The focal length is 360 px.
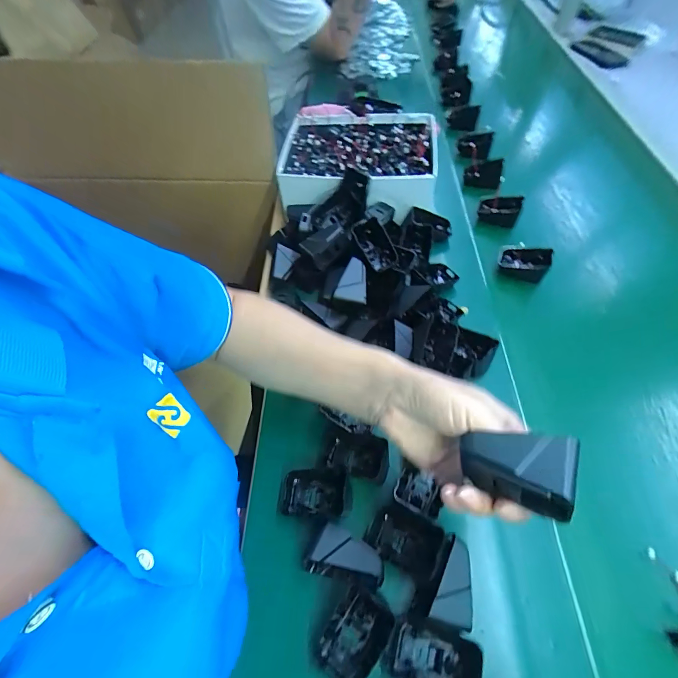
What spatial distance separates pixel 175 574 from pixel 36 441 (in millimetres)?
101

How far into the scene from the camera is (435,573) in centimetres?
29.2

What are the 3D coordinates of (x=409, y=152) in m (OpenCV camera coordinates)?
(0.123, -0.322, 0.623)

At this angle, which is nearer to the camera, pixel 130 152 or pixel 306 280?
pixel 306 280

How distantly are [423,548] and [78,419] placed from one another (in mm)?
292

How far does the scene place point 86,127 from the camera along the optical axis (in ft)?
3.334

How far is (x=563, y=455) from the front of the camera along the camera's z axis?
0.207 meters

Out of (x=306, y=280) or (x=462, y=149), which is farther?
(x=462, y=149)

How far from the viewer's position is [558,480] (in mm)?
201

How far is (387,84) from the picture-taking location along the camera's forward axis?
100.5 centimetres

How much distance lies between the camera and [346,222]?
1.774 ft

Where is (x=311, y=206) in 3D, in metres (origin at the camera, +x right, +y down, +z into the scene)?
(-0.045, -0.214, 0.582)

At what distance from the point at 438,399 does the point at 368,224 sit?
12.26 inches

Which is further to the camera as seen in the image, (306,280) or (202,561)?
(306,280)

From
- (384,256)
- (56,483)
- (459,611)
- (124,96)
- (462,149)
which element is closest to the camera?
(56,483)

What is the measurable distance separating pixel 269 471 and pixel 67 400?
27.4 cm

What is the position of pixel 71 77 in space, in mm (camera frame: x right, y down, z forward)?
(-679, -666, 915)

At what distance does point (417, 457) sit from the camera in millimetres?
271

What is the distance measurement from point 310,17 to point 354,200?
2.994 feet

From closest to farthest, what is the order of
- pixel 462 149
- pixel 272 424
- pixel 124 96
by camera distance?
pixel 272 424 → pixel 462 149 → pixel 124 96

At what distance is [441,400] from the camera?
0.243 meters

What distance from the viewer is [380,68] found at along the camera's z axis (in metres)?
1.047

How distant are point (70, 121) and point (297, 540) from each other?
4.168 feet
